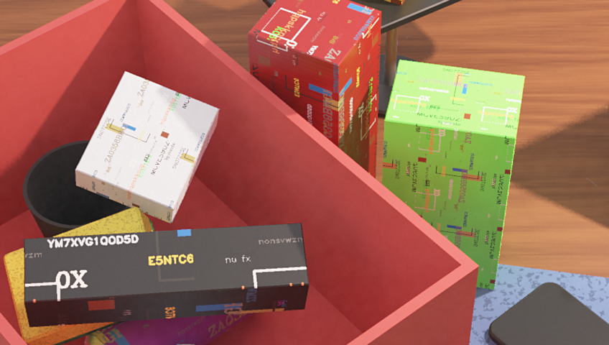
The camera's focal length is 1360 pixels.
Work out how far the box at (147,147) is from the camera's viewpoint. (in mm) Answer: 967
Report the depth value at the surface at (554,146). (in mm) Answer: 1170
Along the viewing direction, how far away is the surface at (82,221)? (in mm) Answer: 1106
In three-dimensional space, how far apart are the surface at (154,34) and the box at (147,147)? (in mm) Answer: 138
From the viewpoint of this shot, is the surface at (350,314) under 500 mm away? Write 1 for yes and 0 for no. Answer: 0
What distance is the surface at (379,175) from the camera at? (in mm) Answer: 1150
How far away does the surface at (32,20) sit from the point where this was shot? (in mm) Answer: 1295
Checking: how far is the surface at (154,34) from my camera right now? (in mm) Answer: 1071
